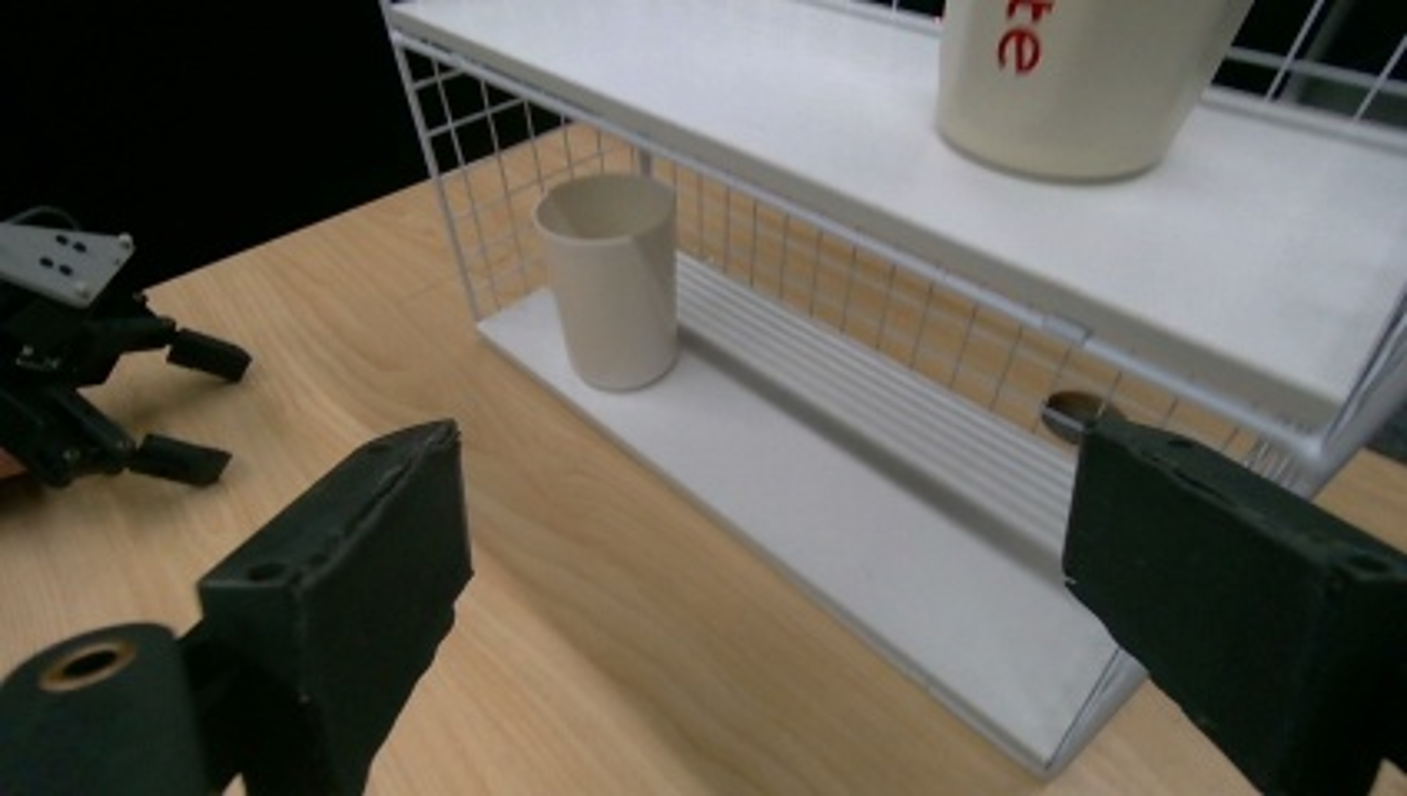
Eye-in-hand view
A grasp on the small beige cup at pixel (612,280) requires a jaw opening of about 6.6 cm.
The overall length of the small beige cup at pixel (612,280) works out to 11.9 cm.
